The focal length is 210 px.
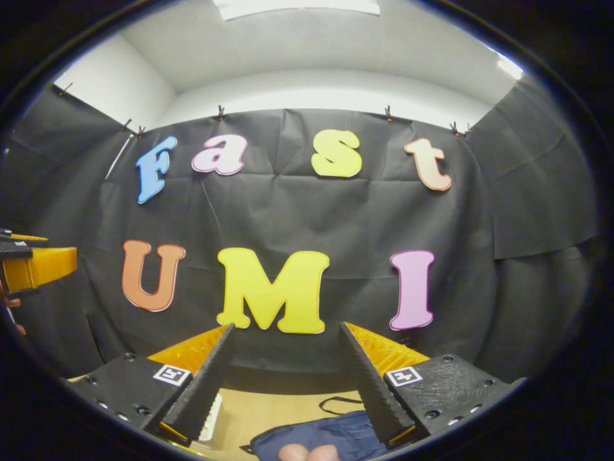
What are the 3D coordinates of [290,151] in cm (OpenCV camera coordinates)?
(-5.8, -34.9, 74.5)

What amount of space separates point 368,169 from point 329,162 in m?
0.15

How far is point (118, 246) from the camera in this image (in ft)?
1.95

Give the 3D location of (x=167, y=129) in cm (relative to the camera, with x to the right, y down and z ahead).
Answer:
(-71.5, -61.7, 77.7)

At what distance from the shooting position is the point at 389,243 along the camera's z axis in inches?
26.25

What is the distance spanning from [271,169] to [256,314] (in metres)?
0.57

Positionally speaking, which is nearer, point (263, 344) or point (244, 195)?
point (263, 344)

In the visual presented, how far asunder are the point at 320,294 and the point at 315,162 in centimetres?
52.2

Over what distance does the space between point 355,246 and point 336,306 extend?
0.737 ft

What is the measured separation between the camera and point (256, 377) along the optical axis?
1.667ft

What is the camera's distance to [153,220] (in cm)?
65.1

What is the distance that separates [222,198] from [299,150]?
14.07 inches

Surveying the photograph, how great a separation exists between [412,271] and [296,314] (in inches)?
16.48

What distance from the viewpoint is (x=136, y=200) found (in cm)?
67.0

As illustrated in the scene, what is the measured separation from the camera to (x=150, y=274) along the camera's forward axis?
579 millimetres

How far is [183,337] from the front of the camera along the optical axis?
51.9 centimetres

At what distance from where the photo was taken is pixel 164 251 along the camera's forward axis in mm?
615

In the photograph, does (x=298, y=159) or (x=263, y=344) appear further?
(x=298, y=159)

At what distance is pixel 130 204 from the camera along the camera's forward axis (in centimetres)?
66.4

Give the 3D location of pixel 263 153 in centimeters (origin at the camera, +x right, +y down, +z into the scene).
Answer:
(-16.5, -34.7, 74.9)

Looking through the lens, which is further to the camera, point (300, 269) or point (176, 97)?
point (176, 97)
